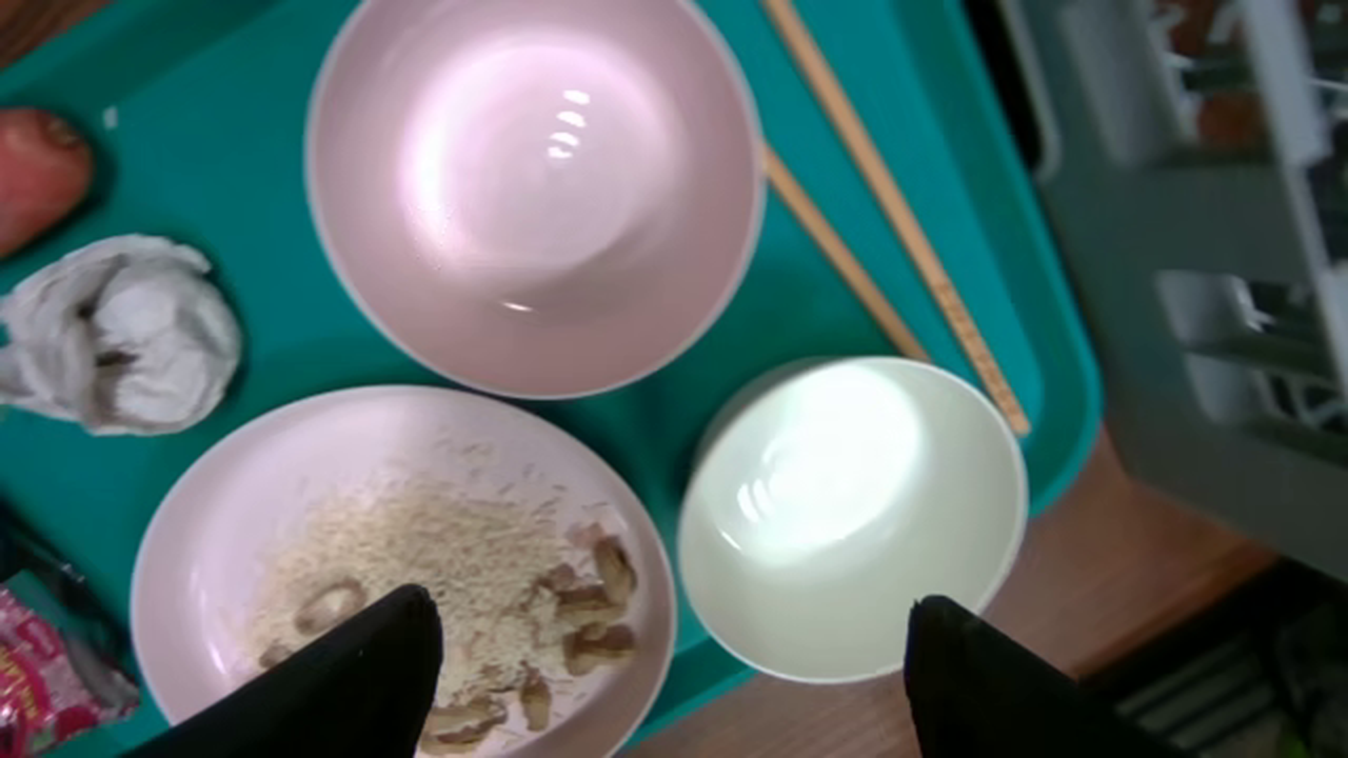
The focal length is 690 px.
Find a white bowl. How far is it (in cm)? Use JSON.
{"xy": [858, 497], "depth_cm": 27.2}
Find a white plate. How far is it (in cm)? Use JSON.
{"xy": [352, 439], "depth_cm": 23.4}
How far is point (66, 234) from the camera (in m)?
0.213
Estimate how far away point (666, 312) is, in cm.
20.9
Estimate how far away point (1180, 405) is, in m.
0.232
